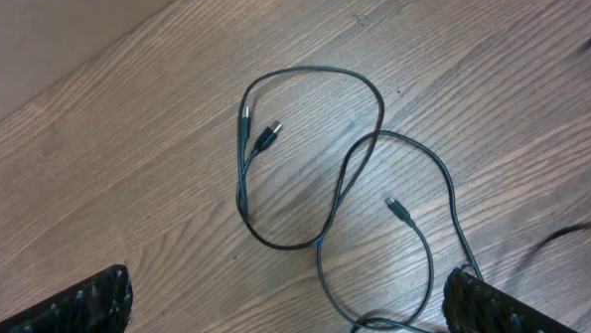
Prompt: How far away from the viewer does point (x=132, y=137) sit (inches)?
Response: about 16.0 in

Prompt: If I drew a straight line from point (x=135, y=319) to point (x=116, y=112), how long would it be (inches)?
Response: about 10.3 in

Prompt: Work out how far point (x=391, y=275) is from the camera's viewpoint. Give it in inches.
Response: about 13.9 in

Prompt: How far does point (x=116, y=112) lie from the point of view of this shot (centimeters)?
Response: about 41.3 cm

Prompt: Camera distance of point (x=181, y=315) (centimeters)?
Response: about 38.1 cm

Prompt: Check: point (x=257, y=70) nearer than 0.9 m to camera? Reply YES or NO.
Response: YES

